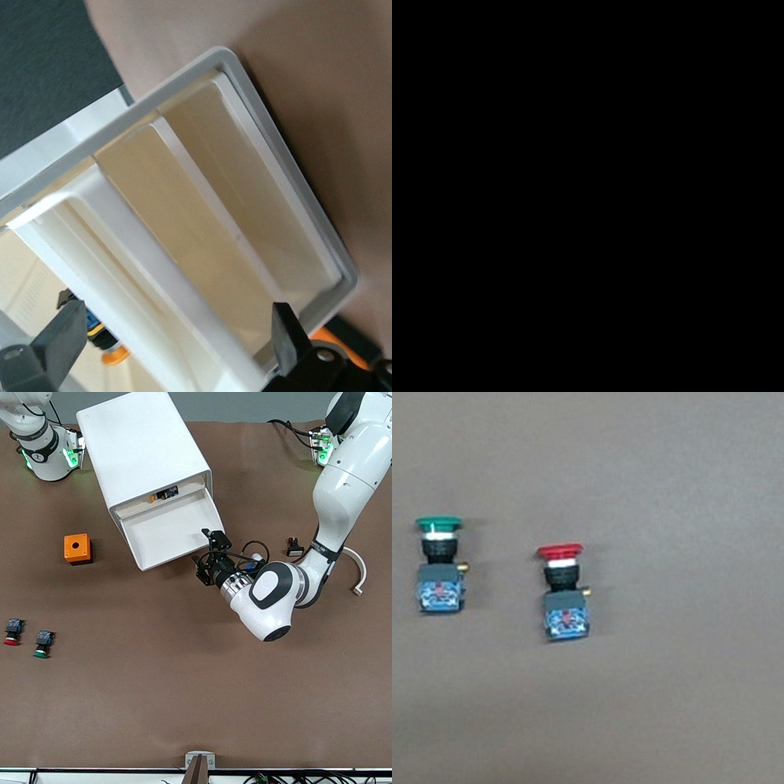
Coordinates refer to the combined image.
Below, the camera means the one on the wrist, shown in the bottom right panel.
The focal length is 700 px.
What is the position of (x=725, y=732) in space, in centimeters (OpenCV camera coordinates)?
(12.0, 12.6, 60.2)

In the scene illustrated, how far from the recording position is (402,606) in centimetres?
60.7

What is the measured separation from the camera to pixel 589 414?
1.973 ft

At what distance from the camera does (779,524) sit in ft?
1.966

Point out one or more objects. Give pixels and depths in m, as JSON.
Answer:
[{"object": "red button", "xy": [562, 593], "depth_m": 0.573}]

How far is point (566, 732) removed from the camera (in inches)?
23.82

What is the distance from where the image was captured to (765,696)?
1.972 ft

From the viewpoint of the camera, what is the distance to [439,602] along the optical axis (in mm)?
576

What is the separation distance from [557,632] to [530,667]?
0.165 ft

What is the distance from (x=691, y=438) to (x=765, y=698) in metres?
0.232

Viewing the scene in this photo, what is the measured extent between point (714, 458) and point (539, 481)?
0.493 feet

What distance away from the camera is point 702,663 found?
602mm

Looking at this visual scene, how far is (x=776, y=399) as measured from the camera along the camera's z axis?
59.8cm

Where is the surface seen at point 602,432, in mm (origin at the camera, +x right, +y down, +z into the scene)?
(13, -131, 601)

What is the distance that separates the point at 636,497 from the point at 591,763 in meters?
0.233
